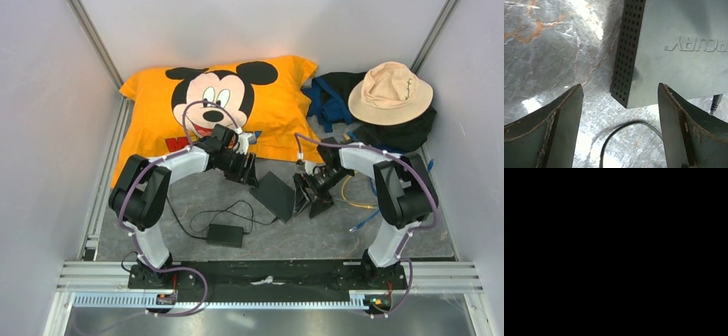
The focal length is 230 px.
How far is the switch seen at column 699, row 38 displaced sideways from the gripper fingers in metres?
Right: 0.063 meters

The thin black jack seen at column 714, row 104, left or right of the fingertips, and how much in metres?
Right: 0.110 meters

Please estimate how far the thin black jack seen at column 714, row 104 lies ahead of the gripper tips along its pointing axis. In metres, please.
~0.047 meters

